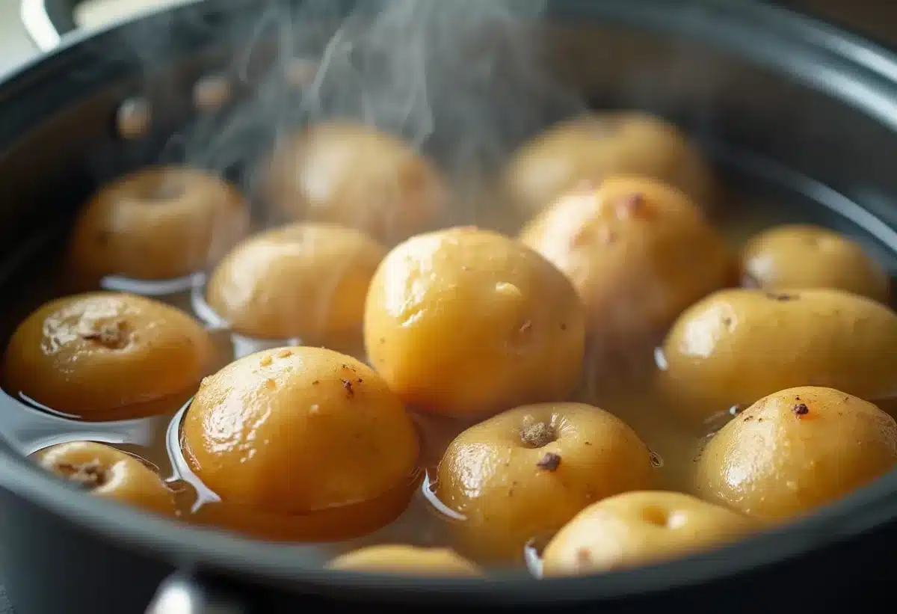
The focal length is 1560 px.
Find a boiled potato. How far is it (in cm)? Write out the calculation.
Pixel: (301, 444)
Edge pixels: (183, 422), (416, 467)
Size in the image = √((416 - 183)² + (467 - 422)²) = 237 px
Physical size ≈ 5.8 cm
Distance from the camera = focal length · physical size / size in the image = 1560 · 5.8 / 237 = 38.2 cm
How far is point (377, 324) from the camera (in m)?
0.417
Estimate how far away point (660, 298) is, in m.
0.451
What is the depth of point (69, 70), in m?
0.481
